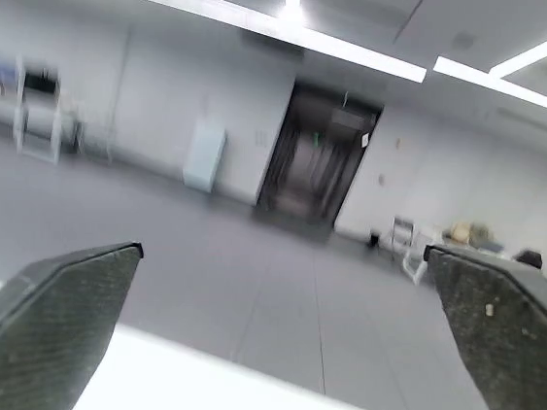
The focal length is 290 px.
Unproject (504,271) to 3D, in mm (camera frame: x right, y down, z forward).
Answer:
(56, 16, 68)

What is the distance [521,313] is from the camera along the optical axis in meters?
0.064

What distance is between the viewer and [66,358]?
0.075 m

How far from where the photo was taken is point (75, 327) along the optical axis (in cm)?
7.7

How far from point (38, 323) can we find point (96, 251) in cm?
2.3

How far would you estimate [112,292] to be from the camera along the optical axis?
9.1cm

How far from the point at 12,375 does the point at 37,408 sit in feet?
0.042

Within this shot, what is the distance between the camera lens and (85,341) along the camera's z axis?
80 mm

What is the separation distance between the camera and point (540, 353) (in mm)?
61

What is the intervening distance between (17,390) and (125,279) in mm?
40

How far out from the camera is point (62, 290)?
7.3cm

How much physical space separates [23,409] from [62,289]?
0.093 ft

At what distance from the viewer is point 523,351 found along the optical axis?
64 mm

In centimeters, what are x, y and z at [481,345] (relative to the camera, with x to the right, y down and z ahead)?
(5.5, 3.7, 7.3)

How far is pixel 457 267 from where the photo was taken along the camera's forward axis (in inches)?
3.24

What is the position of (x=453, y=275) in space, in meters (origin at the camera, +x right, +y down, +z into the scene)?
(0.054, 0.021, 0.084)

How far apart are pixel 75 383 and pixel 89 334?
1.3 centimetres

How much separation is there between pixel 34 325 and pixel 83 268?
0.016 m
